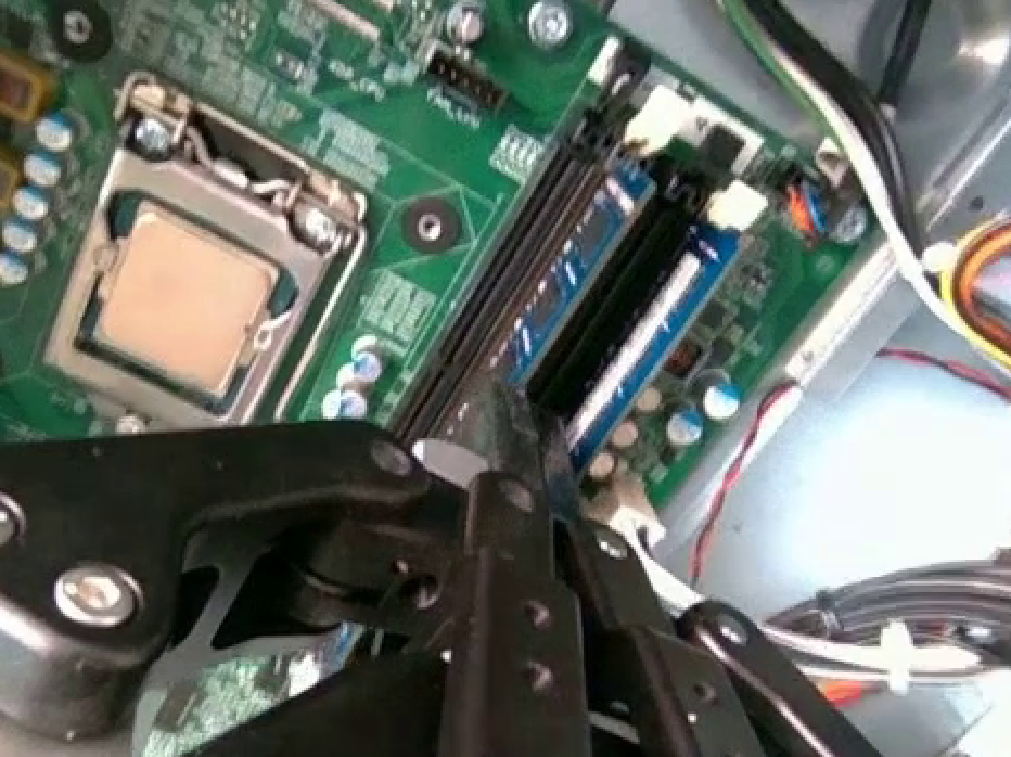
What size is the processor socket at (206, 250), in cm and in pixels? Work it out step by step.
Physical size ≈ 6.6 cm
Edges: (131, 411), (260, 136)
Apparent size = sqrt((260 - 131)^2 + (411 - 136)^2) = 304 px
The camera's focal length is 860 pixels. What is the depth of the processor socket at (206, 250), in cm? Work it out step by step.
Depth = focal length * physical size / apparent size = 860 * 6.6 / 304 = 18.7 cm
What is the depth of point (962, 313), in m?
0.162
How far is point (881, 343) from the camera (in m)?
0.186
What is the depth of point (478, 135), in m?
0.165
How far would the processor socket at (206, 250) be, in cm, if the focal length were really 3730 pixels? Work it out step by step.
Depth = focal length * physical size / apparent size = 3730 * 6.6 / 304 = 81.0 cm
